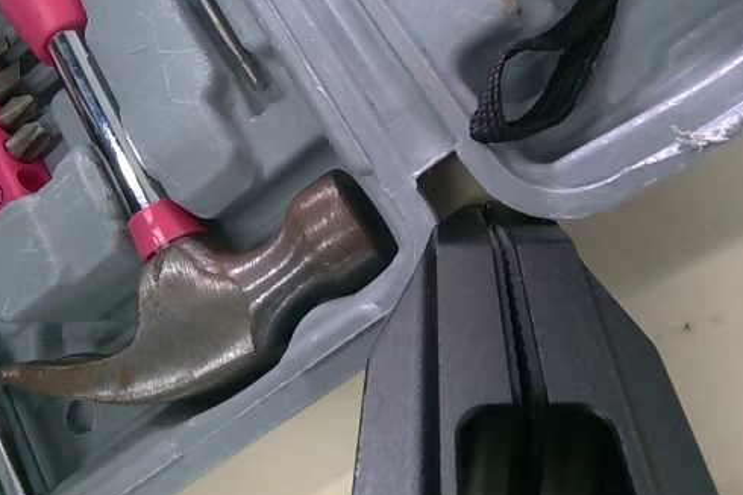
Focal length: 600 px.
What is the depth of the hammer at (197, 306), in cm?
10.7
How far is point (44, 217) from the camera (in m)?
0.12
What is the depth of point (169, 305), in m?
0.10
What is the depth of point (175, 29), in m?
0.11
